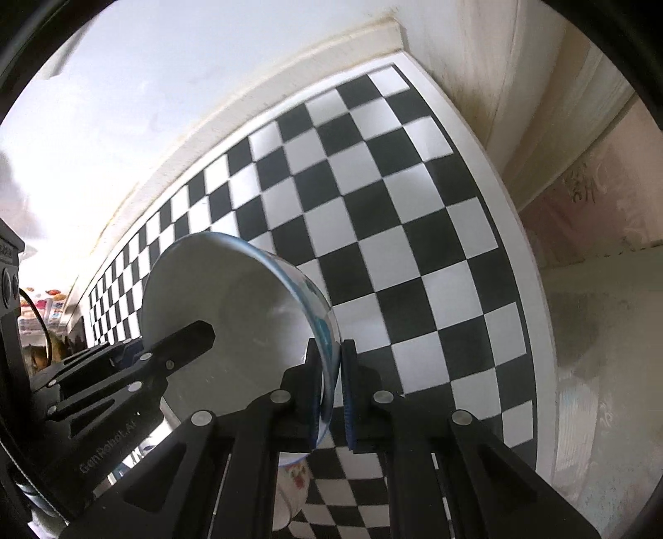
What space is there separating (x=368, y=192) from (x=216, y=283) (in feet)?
0.463

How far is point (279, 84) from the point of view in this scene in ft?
0.726

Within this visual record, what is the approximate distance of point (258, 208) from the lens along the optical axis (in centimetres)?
24.7

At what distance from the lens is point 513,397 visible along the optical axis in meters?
0.153

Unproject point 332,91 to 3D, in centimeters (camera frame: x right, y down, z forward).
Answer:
(0.4, -20.3, 22.3)

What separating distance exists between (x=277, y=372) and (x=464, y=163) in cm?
21.8

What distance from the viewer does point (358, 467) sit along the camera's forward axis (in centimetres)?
19.8

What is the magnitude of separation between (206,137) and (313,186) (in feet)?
0.576

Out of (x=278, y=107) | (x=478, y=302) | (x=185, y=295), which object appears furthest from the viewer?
(x=278, y=107)

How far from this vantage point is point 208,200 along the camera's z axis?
27.7 cm

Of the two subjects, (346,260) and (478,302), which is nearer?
(478,302)

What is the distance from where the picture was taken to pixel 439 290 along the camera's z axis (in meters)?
0.183

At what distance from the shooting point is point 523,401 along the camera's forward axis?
148 mm

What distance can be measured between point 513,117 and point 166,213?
1.449ft

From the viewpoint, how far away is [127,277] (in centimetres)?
36.0

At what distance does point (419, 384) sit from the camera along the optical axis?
18.4cm

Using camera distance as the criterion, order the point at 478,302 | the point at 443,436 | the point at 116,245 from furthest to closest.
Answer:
the point at 116,245, the point at 478,302, the point at 443,436

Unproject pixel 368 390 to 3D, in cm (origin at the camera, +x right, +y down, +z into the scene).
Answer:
(1.4, 3.9, 8.4)

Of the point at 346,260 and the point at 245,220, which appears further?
the point at 245,220

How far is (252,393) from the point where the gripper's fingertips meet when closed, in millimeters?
75

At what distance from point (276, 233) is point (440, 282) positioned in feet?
0.502

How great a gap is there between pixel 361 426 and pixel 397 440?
14 millimetres

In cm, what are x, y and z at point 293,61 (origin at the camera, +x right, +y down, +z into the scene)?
(-3.7, -23.0, 19.5)

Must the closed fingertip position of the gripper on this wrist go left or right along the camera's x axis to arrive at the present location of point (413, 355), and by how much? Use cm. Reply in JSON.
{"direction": "right", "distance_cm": 6.5}

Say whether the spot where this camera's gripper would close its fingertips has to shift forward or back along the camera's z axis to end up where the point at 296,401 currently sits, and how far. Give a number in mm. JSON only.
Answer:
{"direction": "back", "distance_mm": 51}

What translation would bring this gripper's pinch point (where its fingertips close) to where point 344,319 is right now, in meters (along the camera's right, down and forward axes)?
(0.012, -0.003, 0.080)
